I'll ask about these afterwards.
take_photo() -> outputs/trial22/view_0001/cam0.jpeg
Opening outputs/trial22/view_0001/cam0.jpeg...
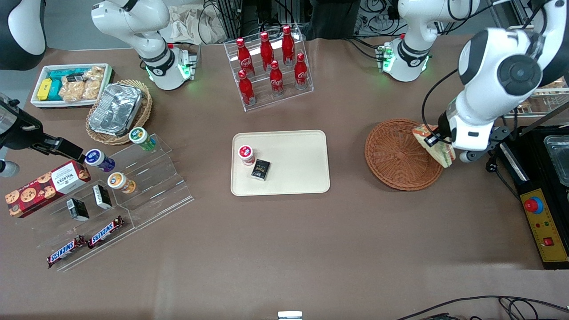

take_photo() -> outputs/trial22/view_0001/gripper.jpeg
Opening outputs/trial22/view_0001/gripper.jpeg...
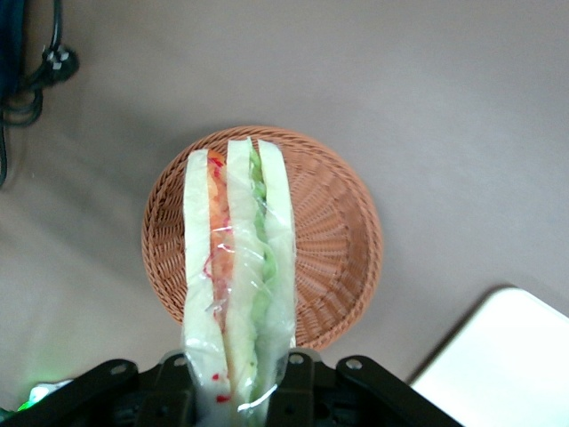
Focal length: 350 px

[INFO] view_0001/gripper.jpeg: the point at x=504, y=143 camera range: 41 cm.
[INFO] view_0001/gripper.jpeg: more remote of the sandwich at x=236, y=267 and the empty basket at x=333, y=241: The empty basket.
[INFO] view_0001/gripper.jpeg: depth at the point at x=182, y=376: 11 cm.
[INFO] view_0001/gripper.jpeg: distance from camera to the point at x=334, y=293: 45 cm.
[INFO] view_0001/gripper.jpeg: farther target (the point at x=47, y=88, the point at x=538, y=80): The point at x=47, y=88.
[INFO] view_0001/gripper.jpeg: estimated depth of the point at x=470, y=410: 49 cm.
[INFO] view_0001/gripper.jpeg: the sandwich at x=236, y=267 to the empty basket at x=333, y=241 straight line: 32 cm.
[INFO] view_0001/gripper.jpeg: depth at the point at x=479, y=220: 43 cm.
